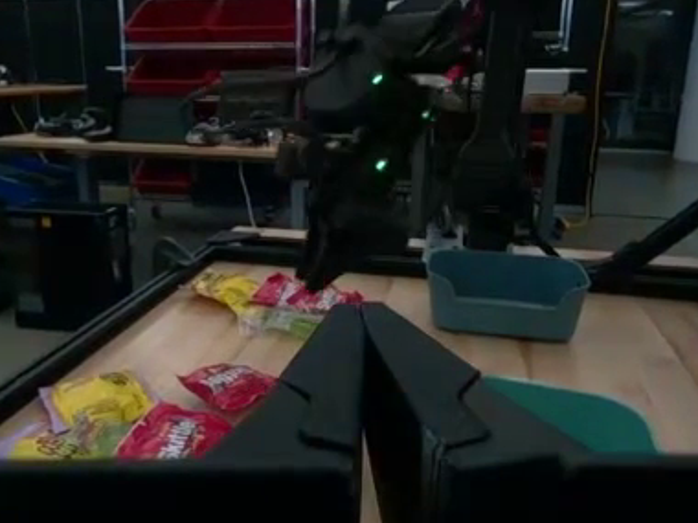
Suppose you trimmed away the left half of the picture. Would most of the smaller red packet at (230, 386) remain?

No.

If the image were flipped top to bottom before planning, on which side, right or left, would the teal tray at (537, 281) appear?

Right.

